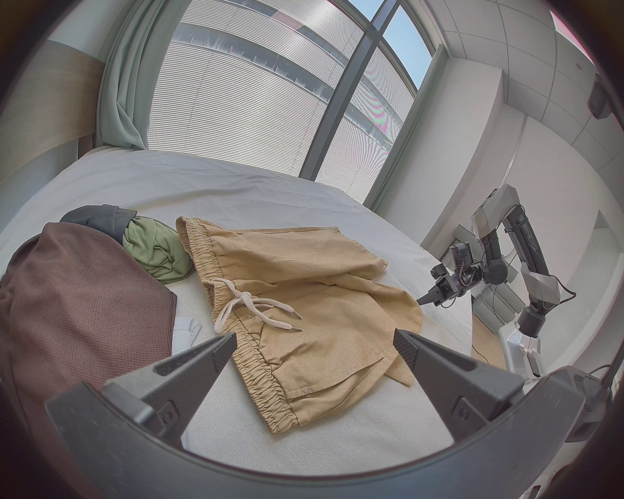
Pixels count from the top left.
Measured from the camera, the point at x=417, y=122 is 151.3 centimeters away.
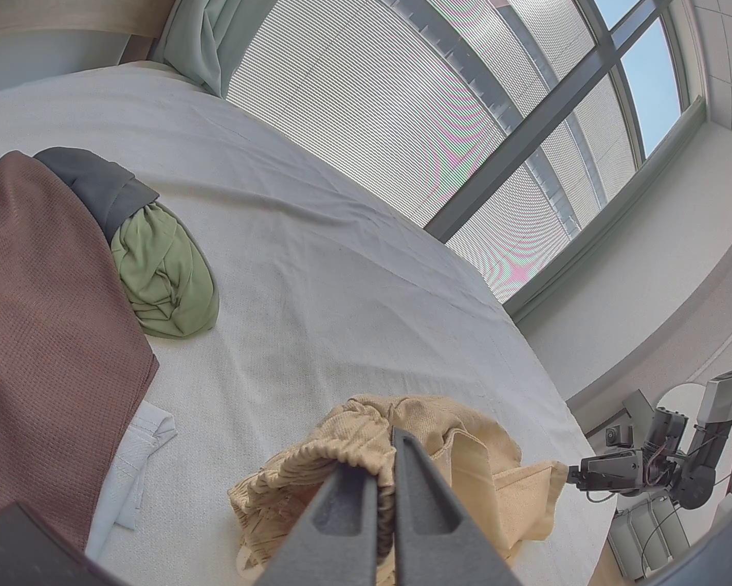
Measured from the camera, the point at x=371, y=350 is 36.9 centimeters away.
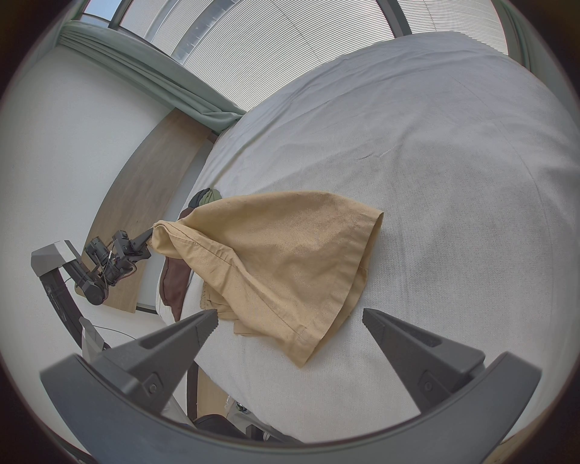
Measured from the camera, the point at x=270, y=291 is 19.3 centimeters away.
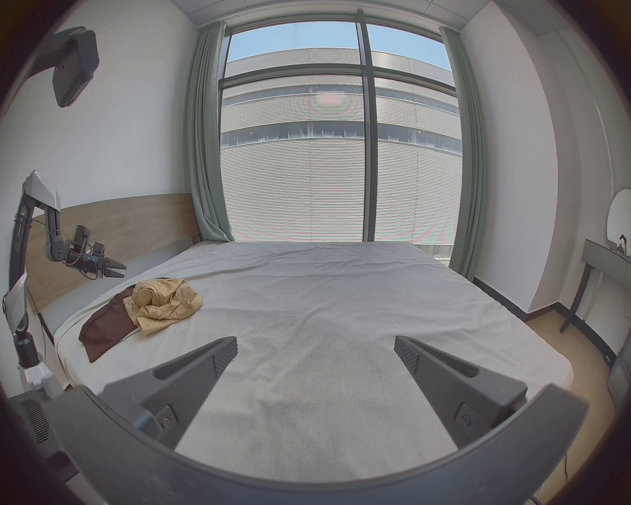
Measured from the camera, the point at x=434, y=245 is 146.2 centimeters away.
